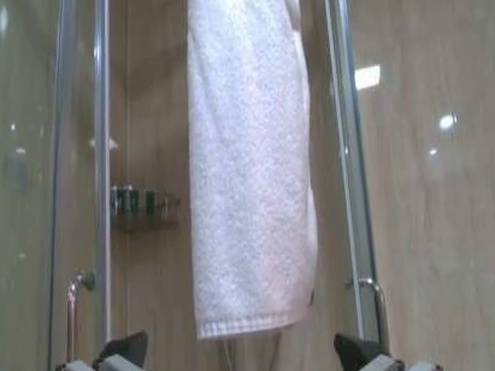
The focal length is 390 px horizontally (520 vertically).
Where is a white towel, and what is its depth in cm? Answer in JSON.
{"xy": [254, 221], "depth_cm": 47.6}
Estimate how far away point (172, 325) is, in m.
1.349
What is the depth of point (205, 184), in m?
0.497
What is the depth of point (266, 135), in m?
0.500
